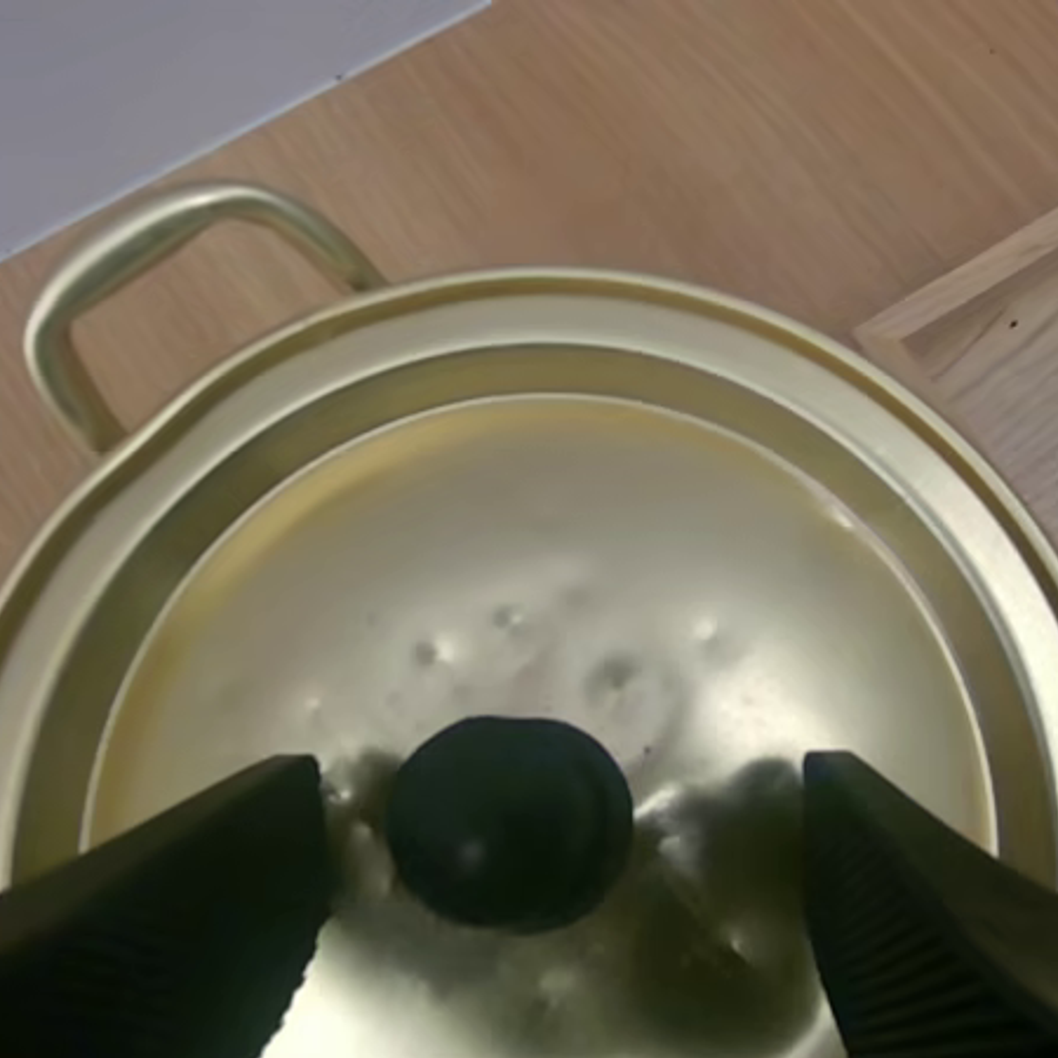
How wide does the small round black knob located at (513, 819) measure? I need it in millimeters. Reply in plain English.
The real width of the small round black knob located at (513, 819) is roughly 31 millimeters.
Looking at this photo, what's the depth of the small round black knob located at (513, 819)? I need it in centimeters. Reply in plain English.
The small round black knob located at (513, 819) lies at roughly 10.1 centimeters from the camera.
